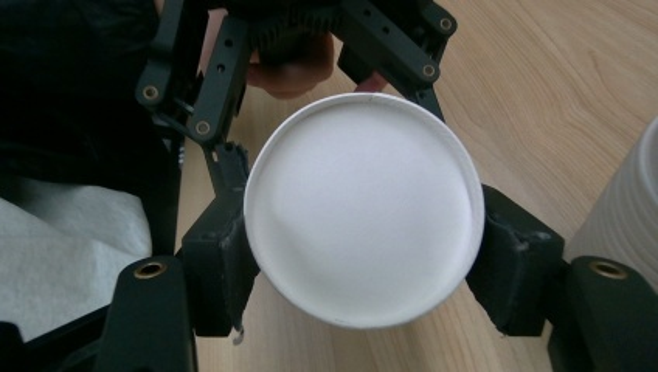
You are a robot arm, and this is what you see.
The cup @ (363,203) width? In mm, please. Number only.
53
